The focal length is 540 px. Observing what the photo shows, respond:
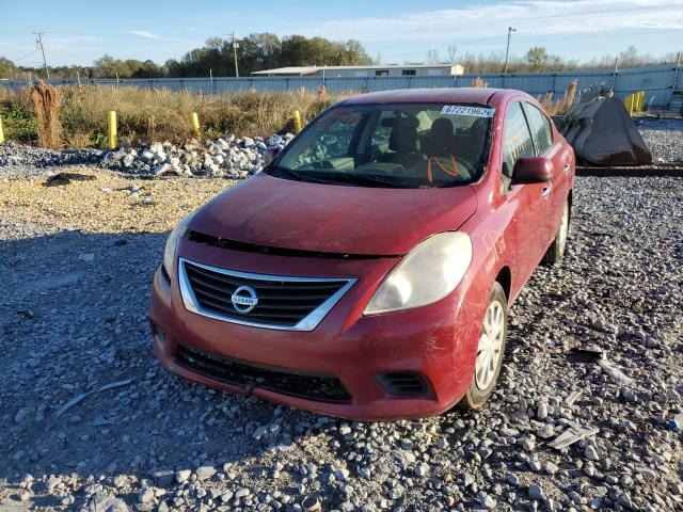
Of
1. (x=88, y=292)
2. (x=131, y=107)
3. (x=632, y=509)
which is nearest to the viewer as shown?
(x=632, y=509)

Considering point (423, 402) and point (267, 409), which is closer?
point (423, 402)

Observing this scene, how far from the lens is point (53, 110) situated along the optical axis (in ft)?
45.6

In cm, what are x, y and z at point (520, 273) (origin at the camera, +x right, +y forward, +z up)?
(116, 351, -11)

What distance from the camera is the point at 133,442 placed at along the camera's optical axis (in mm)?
2779

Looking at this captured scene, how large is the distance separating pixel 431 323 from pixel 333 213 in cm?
84

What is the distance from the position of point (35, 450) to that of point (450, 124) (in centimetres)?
313

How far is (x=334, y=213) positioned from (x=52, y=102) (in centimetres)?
1346

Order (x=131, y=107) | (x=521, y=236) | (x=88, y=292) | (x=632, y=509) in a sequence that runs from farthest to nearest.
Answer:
(x=131, y=107), (x=88, y=292), (x=521, y=236), (x=632, y=509)

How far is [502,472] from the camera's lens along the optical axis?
2529 mm

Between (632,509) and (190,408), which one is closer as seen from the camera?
(632,509)

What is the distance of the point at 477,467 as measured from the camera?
2559 mm

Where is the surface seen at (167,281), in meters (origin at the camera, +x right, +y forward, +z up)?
(-0.95, 2.94, -0.14)

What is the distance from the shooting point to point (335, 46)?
77438 millimetres

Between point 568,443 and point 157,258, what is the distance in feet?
13.9

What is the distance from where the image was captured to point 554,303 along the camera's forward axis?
4426 millimetres

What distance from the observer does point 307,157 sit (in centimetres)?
395

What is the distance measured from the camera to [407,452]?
2.66 m

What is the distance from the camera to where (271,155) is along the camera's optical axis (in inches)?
170

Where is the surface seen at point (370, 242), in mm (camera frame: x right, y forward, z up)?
(140, 2576, 63)

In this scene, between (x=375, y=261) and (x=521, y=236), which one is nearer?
(x=375, y=261)

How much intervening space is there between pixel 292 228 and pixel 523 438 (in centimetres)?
157

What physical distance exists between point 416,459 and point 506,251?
1241 millimetres
